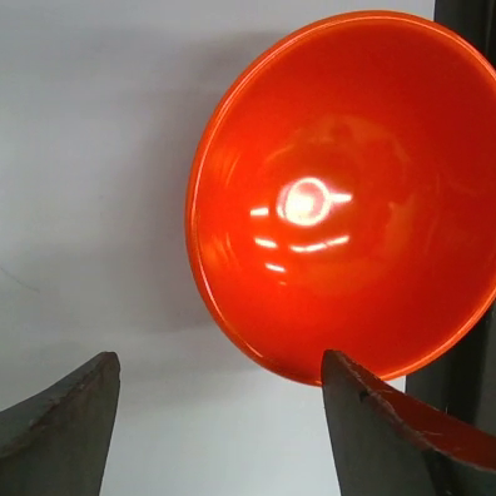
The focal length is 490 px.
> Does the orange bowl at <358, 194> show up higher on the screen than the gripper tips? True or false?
True.
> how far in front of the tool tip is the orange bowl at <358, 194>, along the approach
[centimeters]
The orange bowl at <358, 194> is 6.4 centimeters ahead.
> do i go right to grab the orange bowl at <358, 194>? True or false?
true
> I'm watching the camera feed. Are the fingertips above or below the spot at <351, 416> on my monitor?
In the image, the fingertips are above the spot at <351, 416>.
